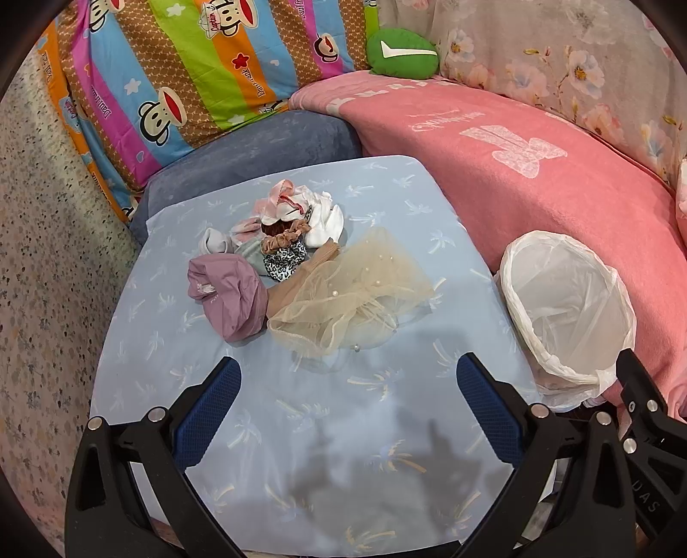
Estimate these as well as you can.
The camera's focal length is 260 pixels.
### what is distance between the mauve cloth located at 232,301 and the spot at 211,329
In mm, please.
~82 mm

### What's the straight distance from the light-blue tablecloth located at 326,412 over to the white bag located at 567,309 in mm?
~466 mm

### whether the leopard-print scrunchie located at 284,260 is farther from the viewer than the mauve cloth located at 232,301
yes

